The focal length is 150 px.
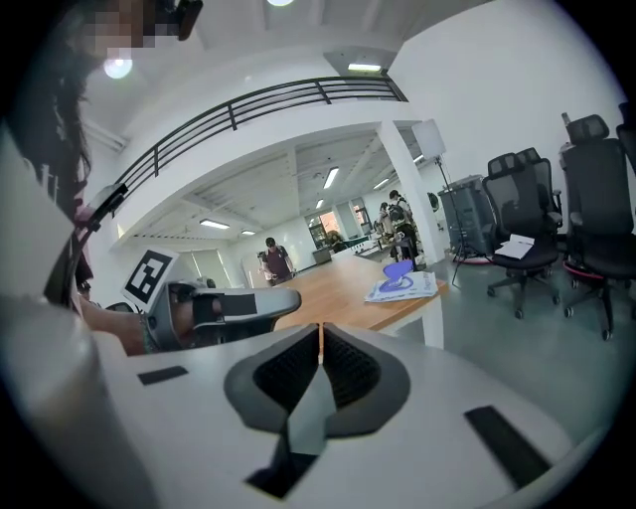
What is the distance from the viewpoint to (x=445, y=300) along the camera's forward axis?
1211mm

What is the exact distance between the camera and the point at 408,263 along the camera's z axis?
49.1 cm

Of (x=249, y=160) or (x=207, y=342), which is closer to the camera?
(x=207, y=342)

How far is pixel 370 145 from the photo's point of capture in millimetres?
2979

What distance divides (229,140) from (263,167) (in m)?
0.952

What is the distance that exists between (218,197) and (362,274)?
11.109 feet

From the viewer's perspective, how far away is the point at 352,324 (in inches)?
15.57

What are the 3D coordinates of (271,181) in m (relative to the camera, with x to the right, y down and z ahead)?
(-1.094, -1.569, 3.168)

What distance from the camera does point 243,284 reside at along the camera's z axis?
17.686 feet

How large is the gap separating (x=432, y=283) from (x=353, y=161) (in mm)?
4190

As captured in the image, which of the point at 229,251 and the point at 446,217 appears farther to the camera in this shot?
the point at 229,251

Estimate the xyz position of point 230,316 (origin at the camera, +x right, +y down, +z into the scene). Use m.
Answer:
(-0.081, 0.060, 0.117)

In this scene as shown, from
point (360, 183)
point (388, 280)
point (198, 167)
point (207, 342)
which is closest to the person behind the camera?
point (207, 342)

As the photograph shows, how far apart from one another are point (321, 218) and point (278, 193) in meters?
1.851

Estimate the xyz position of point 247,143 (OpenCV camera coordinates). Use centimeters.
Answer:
(-94.4, -140.2, 162.2)

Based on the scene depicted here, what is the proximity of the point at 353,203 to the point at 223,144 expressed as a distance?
432.6cm

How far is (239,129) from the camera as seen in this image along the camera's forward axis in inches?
62.35

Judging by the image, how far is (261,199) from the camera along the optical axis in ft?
13.033

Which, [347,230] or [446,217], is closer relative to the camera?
[446,217]

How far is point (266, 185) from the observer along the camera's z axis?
3.271 m

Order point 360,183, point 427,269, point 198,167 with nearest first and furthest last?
point 198,167 → point 427,269 → point 360,183

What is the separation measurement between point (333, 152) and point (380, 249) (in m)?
2.348

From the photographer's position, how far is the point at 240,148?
63.66 inches
